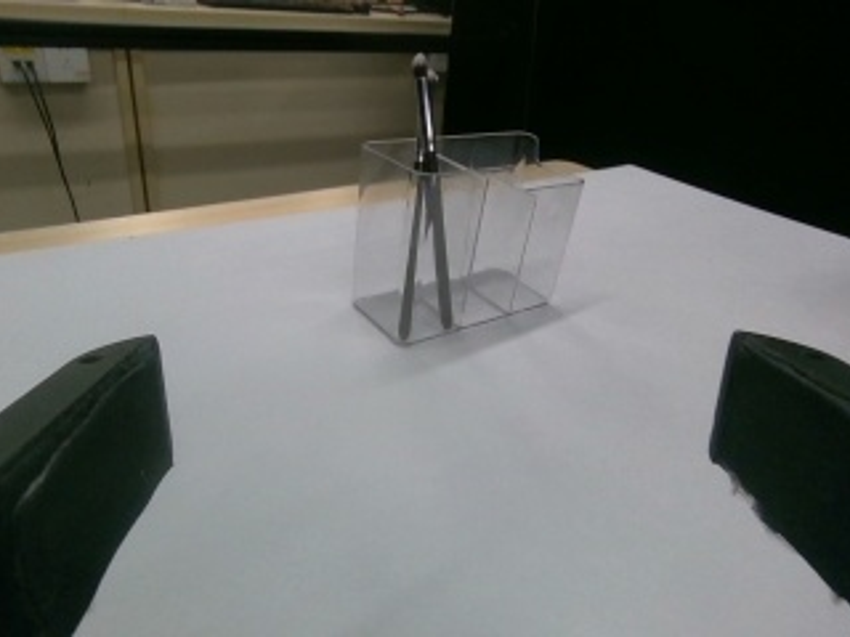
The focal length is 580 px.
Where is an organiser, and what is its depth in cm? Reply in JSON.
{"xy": [463, 226], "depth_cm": 30.4}
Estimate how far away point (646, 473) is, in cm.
25.7
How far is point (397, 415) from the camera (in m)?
0.277
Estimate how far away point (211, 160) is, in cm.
153.4
